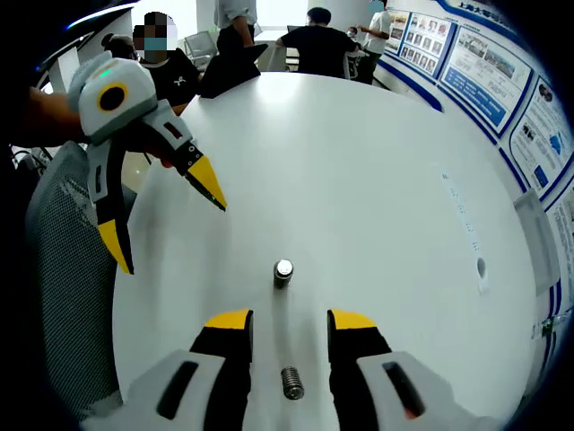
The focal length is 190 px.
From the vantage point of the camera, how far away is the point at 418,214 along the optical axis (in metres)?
0.247

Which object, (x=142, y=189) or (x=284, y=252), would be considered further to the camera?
(x=142, y=189)

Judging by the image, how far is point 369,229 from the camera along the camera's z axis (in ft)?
0.742

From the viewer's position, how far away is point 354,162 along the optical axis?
0.929ft

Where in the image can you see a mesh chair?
(63,233)

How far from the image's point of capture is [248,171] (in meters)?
0.256

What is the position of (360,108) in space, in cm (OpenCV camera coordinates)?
(17.6, -28.9, 39.4)

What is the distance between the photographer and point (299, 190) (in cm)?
24.6

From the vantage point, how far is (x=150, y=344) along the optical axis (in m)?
0.134

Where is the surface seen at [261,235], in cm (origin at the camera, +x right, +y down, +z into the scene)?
(-3.2, 1.5, 21.1)

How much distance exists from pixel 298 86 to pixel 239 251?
18.62 inches

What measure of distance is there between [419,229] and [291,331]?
223mm

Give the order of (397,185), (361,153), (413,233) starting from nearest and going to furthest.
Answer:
(413,233)
(397,185)
(361,153)

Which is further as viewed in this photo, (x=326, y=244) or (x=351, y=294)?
(x=326, y=244)

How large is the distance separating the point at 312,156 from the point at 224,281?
0.216 m

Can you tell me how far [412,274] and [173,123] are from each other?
0.315m

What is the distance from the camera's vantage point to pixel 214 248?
0.199 meters

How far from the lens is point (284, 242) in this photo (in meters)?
0.209
